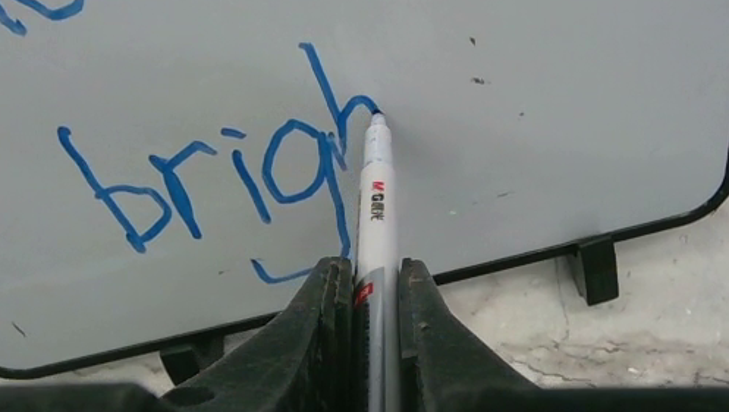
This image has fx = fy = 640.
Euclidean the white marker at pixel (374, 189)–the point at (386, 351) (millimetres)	75
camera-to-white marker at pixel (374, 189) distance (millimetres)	163
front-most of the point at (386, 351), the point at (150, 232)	point at (386, 351)
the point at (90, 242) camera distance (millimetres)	220
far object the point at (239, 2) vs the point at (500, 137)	point at (500, 137)
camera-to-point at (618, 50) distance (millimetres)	191
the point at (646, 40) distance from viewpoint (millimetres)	190
